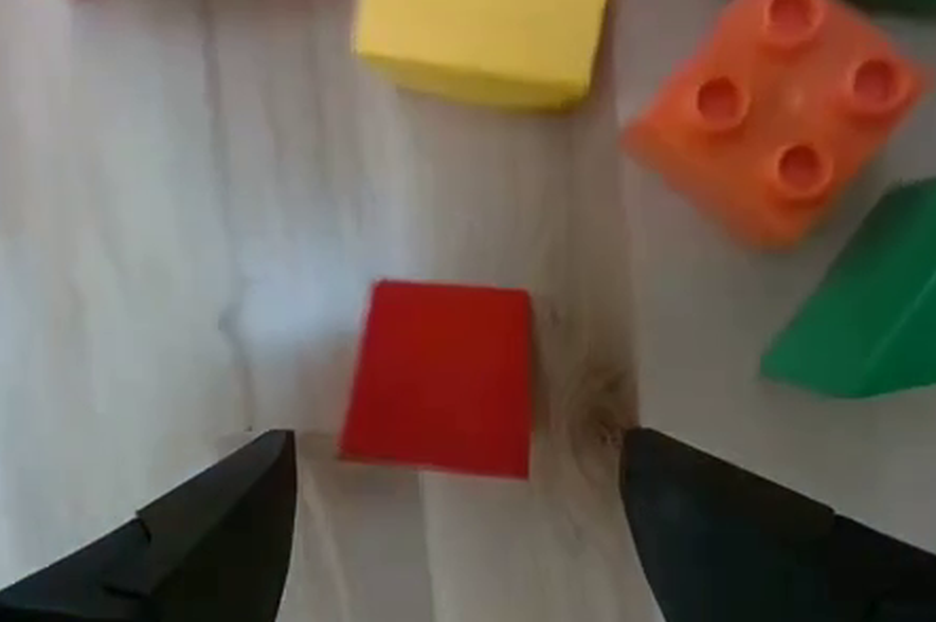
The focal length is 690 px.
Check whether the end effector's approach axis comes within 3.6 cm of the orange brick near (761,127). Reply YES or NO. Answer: NO
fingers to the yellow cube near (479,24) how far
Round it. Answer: about 0.07 m
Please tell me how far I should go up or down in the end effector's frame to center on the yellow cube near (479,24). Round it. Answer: 0.07 m up
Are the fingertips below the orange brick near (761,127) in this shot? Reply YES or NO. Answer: YES
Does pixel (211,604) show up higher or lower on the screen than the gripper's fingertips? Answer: lower
